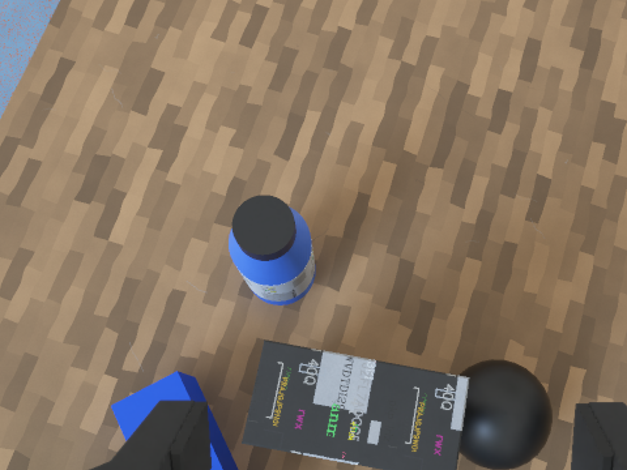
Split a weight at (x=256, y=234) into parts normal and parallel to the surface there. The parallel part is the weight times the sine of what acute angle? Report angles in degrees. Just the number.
0
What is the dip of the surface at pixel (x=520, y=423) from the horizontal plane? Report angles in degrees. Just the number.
16
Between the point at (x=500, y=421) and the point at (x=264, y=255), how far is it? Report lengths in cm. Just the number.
15
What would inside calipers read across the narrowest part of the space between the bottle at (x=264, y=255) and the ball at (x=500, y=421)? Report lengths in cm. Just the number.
10
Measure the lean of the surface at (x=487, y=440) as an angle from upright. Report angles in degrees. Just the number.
53
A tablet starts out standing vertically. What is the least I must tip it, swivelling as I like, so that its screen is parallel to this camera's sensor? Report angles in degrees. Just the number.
75
